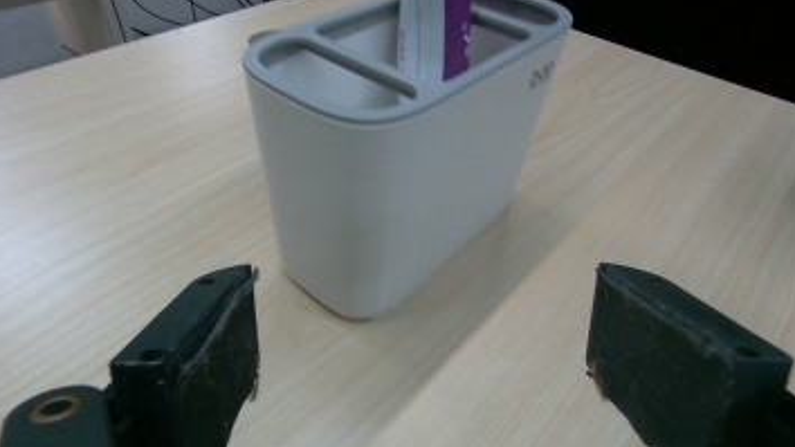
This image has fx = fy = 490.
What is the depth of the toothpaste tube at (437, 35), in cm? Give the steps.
Real size ≈ 3.3 cm
Edges: (398, 35), (468, 35)
Apparent size = 468 - 398 = 70 px
Depth = focal length × real size / apparent size = 490 × 3.3 / 70 = 23.1 cm
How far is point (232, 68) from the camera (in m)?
0.41
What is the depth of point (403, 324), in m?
0.24
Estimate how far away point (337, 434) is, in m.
0.20
